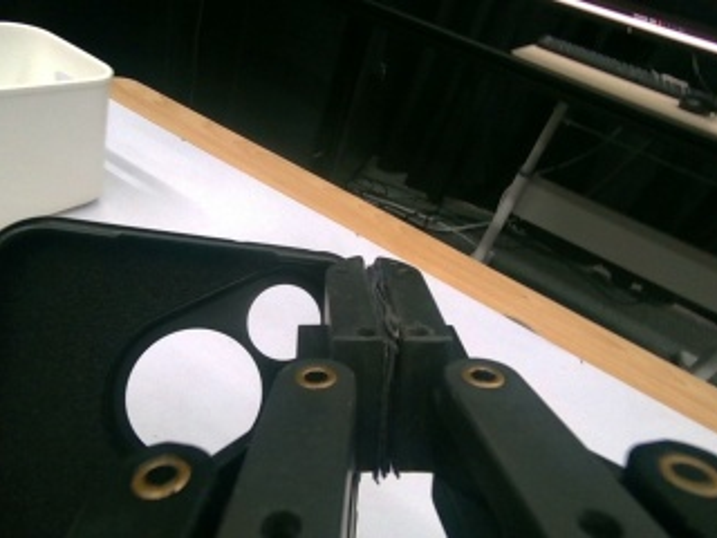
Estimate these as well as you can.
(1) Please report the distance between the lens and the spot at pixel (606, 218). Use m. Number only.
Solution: 1.56
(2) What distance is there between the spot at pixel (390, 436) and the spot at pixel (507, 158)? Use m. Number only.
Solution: 2.05
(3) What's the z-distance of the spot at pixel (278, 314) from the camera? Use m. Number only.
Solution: 0.31
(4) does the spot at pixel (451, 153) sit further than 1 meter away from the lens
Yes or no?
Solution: yes
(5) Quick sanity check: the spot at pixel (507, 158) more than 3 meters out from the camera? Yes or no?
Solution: no
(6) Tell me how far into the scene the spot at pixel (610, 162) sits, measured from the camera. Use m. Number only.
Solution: 1.66
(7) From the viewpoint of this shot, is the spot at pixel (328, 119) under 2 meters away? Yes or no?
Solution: yes
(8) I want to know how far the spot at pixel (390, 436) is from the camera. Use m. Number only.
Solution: 0.08
